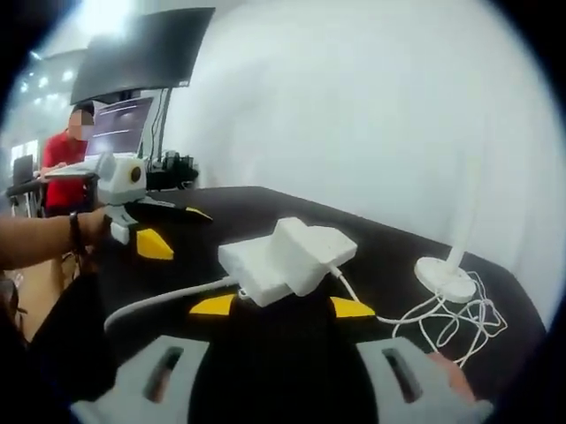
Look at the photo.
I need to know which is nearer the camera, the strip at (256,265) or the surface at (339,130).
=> strip at (256,265)
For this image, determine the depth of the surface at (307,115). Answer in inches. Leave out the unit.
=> 28.0
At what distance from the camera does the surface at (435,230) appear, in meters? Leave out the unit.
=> 0.470
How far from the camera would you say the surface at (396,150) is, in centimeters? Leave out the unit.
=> 52.5
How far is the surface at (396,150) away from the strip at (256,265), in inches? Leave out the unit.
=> 23.4
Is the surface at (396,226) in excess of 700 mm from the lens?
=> no
